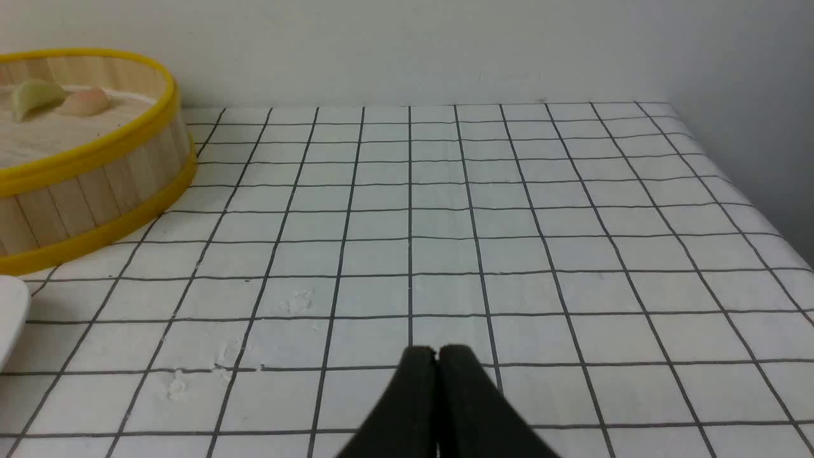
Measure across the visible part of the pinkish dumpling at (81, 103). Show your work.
Physical size: about 4.3 cm
Edge pixels: (57, 109), (107, 98)
Size in pixels = sqrt((107 - 57)^2 + (109 - 98)^2) = 51 px
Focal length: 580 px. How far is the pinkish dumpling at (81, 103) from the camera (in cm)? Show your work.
Depth = focal length * physical size / size in pixels = 580 * 4.3 / 51 = 48.9 cm
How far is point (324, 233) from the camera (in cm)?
40.9
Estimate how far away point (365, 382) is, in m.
0.30
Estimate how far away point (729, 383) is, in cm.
29.8
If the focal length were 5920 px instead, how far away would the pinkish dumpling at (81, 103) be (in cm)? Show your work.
Depth = focal length * physical size / size in pixels = 5920 * 4.3 / 51 = 499.1 cm
